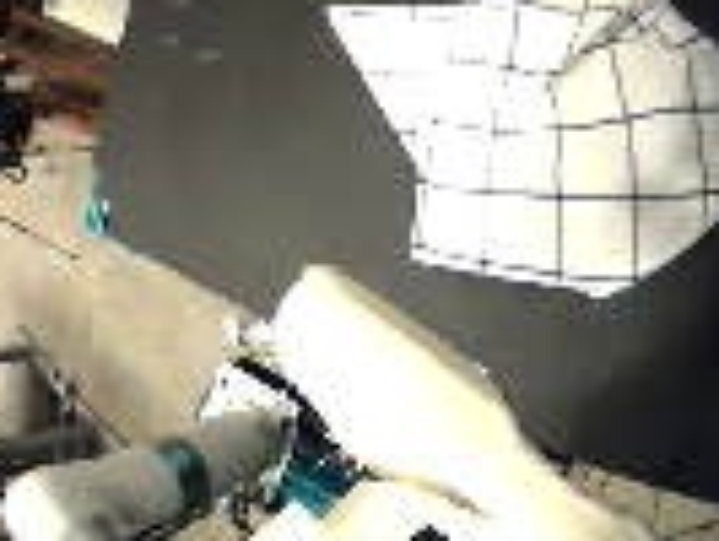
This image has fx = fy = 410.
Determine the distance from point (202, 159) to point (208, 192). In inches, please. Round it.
~2 inches
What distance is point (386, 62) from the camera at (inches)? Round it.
~15 inches
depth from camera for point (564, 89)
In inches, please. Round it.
~12 inches
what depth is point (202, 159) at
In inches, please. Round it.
~19 inches
